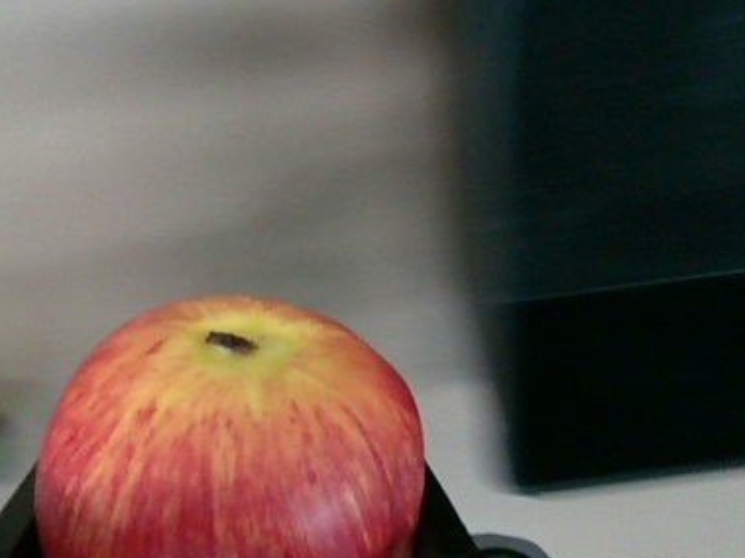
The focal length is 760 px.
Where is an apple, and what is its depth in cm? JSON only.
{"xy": [230, 466], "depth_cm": 11.8}
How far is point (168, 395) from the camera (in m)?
0.12
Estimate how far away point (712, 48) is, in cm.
28.2
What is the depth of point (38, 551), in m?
0.13
